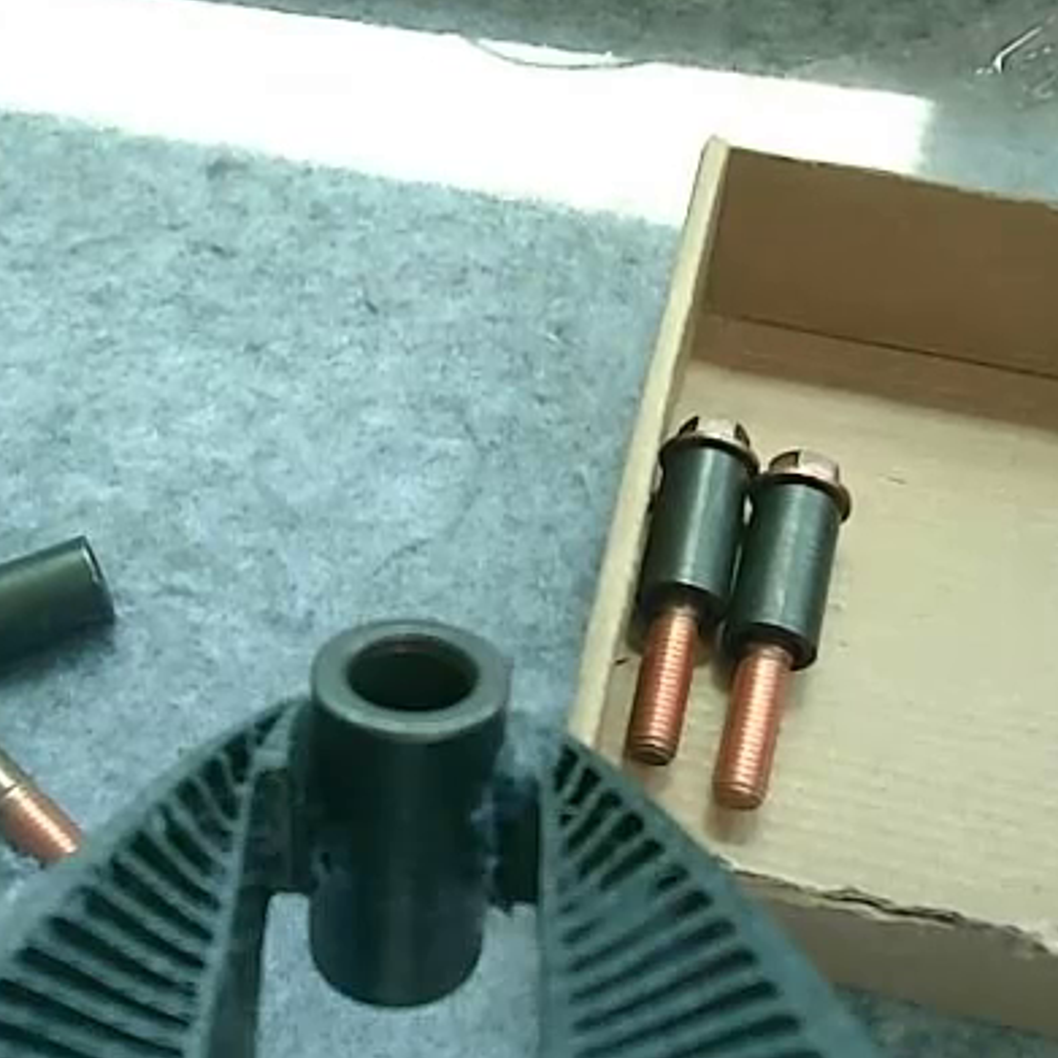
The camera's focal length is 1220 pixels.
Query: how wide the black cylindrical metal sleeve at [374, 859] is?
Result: 1.8 centimetres
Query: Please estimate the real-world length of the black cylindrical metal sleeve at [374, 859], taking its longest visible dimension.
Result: 3.8 centimetres
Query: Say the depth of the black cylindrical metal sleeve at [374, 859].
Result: 11.5 centimetres
